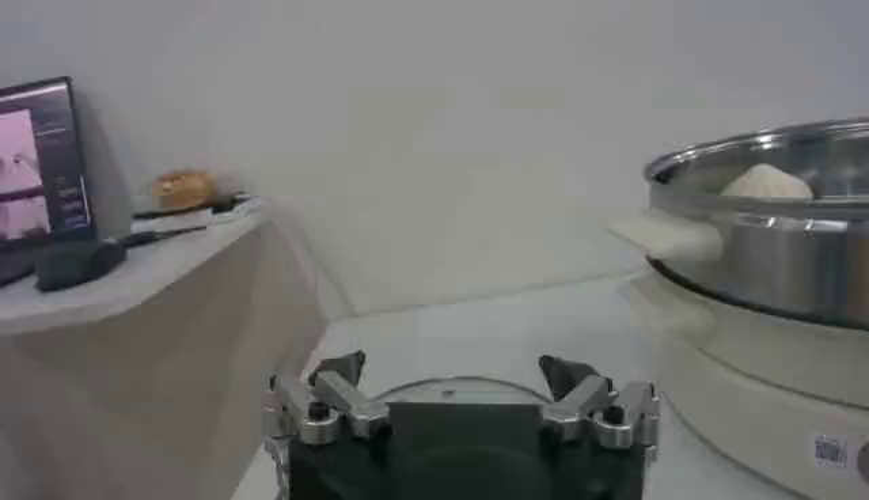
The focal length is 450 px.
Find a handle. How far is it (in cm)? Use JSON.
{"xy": [666, 235], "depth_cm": 31.3}
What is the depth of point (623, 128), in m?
0.654
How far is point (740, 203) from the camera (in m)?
0.279
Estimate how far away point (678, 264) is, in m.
0.347
